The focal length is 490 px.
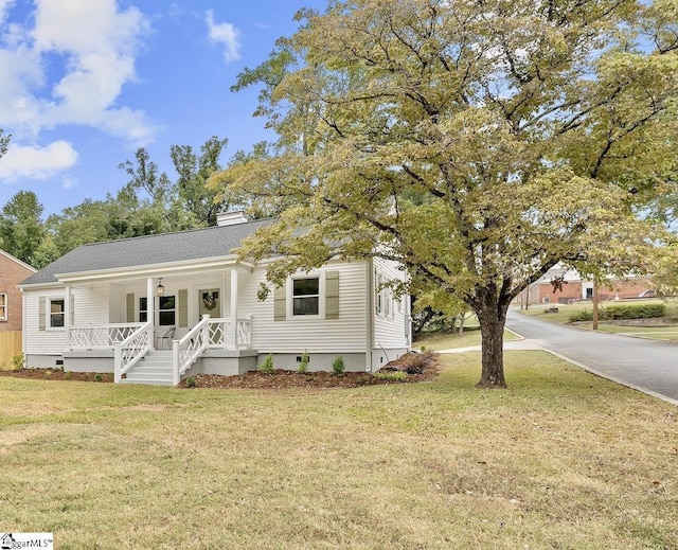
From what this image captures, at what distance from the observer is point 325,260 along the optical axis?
1099 centimetres

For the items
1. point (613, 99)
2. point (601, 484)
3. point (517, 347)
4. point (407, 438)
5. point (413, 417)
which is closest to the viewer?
point (601, 484)

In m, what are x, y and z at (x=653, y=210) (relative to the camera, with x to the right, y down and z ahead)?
(8.94, -1.84, 13.82)

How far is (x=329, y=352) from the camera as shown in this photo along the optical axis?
13.9m

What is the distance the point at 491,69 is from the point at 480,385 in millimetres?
6522

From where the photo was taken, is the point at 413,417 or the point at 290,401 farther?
the point at 290,401

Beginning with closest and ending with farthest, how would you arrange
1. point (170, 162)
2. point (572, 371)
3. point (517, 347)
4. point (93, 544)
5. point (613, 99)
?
point (93, 544)
point (613, 99)
point (572, 371)
point (517, 347)
point (170, 162)

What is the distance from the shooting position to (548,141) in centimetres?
934

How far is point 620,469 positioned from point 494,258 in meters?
4.53

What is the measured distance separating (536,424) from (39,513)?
19.3 feet

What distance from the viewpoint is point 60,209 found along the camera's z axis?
41781 millimetres

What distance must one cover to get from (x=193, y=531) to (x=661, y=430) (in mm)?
6035

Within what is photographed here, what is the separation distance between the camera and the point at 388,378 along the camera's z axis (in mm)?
12359

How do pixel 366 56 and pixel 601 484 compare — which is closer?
pixel 601 484

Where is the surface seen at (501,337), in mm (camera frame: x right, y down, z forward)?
(3539, 1360, 10562)

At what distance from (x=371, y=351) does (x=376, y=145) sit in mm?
6187

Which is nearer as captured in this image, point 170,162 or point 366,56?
point 366,56

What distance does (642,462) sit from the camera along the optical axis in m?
4.98

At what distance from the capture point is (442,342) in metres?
29.2

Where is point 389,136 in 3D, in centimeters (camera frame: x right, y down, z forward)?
(107, -294, 1027)

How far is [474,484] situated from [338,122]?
833 centimetres

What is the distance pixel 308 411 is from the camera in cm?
793

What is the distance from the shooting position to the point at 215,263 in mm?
13844
